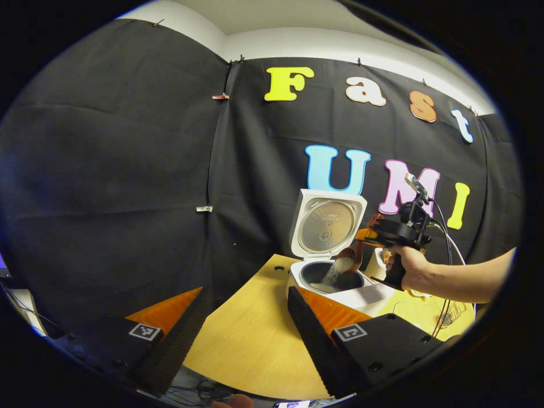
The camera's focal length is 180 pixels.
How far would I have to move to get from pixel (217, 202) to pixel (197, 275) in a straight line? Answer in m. 0.506
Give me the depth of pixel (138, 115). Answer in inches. 18.4
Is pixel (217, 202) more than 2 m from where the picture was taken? no
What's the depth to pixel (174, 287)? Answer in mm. 752
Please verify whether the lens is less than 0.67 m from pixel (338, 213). yes
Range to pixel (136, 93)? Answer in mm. 418
